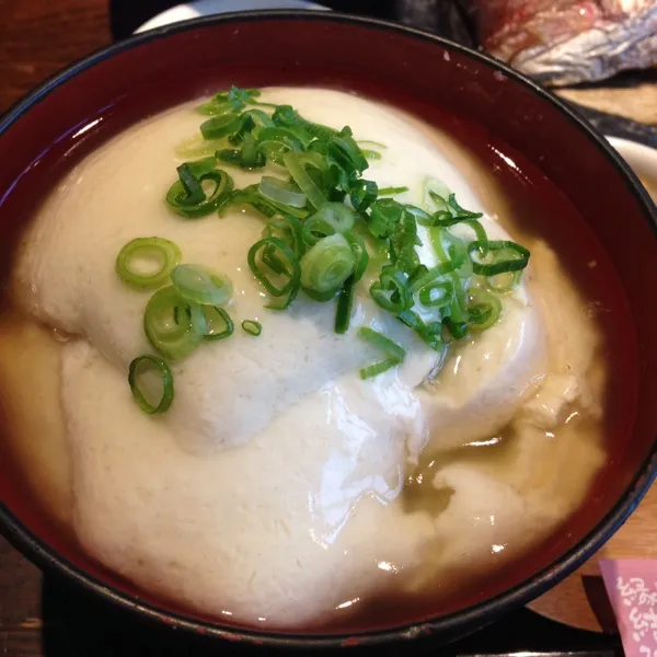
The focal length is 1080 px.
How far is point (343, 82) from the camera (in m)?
0.25
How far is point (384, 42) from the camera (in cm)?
23.9
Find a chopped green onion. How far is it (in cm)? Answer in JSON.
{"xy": [173, 323], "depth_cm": 18.7}
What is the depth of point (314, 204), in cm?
19.3
